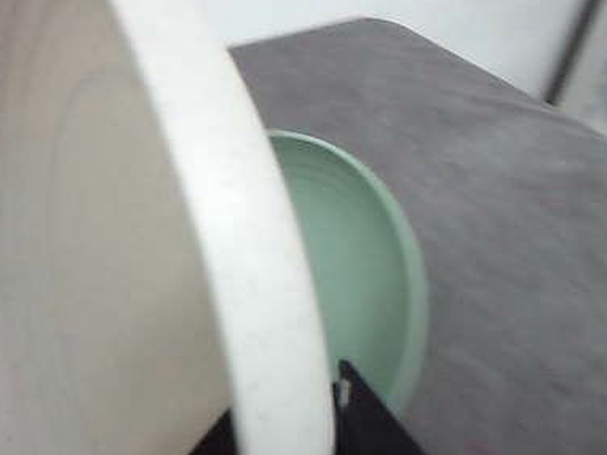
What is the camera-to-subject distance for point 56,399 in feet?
0.731

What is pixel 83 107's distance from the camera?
17.1 centimetres

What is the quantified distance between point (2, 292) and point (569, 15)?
1.260m

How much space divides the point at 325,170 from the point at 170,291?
25.0 centimetres

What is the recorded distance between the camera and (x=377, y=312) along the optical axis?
416 mm

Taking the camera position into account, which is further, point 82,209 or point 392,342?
point 392,342

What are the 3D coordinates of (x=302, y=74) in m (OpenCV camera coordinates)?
(-0.001, -0.181, 0.850)

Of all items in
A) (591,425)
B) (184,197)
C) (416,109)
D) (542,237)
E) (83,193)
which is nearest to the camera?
(184,197)

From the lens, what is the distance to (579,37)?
136.1 centimetres

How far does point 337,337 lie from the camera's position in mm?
418

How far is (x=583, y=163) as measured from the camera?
0.788 m

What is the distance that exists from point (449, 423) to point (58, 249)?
33.8cm

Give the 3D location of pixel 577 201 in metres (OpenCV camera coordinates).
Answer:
(0.274, -0.026, 0.726)

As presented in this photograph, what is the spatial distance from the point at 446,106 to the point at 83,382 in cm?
69.9

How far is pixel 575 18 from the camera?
1.308 metres

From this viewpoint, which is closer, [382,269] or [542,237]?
[382,269]

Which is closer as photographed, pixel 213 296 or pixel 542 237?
pixel 213 296

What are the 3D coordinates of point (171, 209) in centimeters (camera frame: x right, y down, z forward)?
(-2.8, -0.4, 15.5)

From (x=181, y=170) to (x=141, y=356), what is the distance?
114 mm

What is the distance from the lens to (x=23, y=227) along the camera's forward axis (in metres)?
0.222

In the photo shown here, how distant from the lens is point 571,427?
1.618 feet

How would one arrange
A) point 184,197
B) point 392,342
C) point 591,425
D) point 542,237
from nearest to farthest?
point 184,197, point 392,342, point 591,425, point 542,237

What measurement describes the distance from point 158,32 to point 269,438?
0.158 feet
